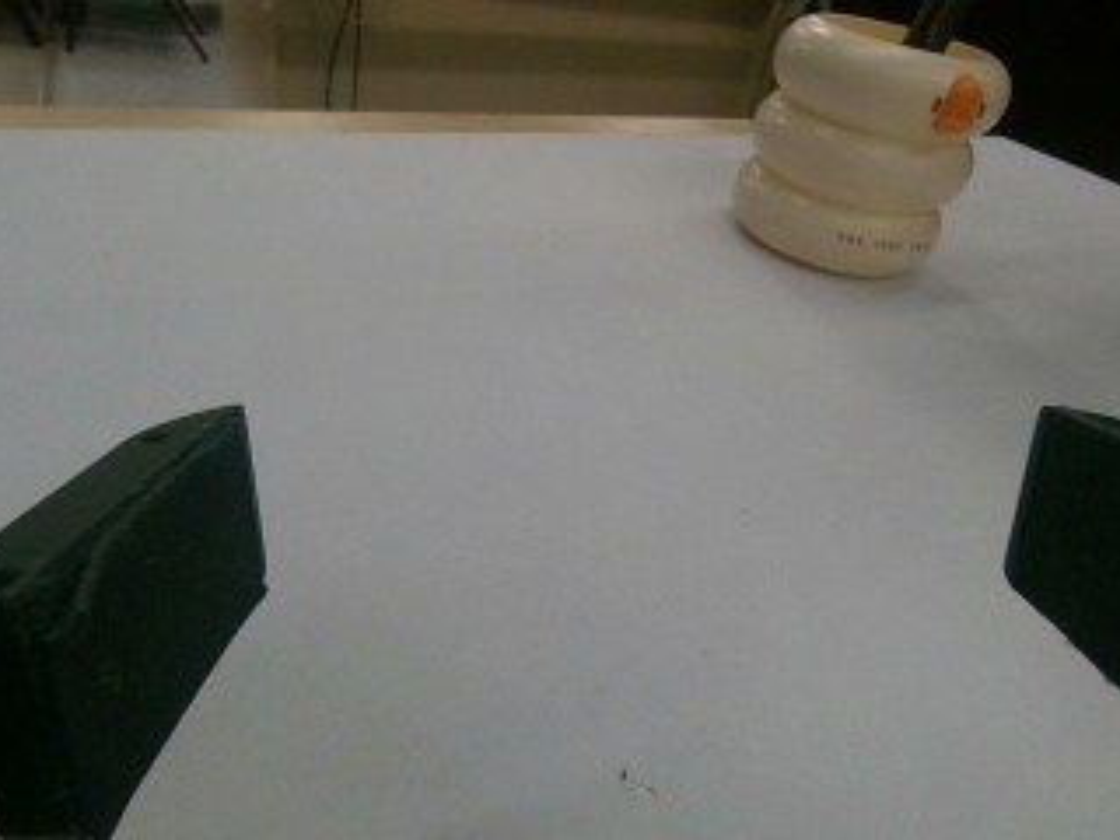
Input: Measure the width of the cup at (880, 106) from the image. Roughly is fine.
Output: That'd be about 4 in.
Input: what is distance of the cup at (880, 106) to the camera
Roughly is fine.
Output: 12 in, roughly.
